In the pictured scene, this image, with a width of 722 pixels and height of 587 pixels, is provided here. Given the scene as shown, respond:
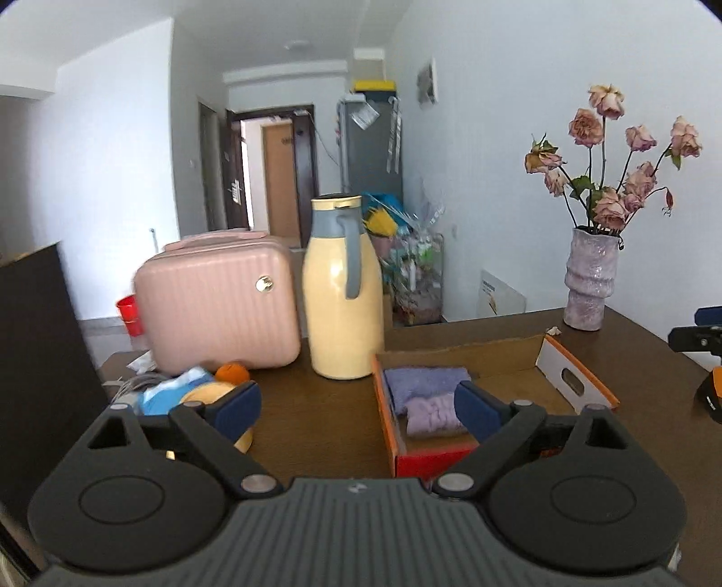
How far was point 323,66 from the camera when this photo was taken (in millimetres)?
3610

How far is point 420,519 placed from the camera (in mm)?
49

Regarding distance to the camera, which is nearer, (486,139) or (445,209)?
(486,139)

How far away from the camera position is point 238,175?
3.98m

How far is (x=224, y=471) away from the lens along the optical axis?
61 millimetres

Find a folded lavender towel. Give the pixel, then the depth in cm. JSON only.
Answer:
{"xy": [424, 382], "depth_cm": 50.6}

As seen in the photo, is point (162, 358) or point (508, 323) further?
point (508, 323)

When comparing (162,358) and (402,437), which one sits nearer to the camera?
(402,437)

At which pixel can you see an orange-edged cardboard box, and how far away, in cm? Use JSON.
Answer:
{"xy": [573, 366], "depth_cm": 46.2}

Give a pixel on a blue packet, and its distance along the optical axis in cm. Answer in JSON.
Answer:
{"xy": [167, 395], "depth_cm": 44.0}

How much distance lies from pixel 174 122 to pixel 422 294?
2429 mm

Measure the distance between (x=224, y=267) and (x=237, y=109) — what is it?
4.44m

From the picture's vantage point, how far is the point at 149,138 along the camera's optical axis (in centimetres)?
208.6

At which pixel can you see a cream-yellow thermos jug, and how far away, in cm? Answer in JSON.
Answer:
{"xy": [341, 316], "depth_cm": 54.8}

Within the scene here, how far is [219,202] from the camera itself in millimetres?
3726

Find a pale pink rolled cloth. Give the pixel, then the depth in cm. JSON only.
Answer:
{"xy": [431, 418], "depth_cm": 42.9}

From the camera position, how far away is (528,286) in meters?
1.29

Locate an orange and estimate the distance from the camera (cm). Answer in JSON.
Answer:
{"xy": [233, 373], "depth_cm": 53.7}

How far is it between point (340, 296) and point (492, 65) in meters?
1.43

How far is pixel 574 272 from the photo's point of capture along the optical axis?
673 mm

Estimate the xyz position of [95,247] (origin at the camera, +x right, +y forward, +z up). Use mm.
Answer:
(-2343, 2295, 485)

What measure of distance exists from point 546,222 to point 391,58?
2.66 m

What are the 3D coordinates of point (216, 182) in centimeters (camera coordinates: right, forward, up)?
(-172.9, 366.5, 145.2)
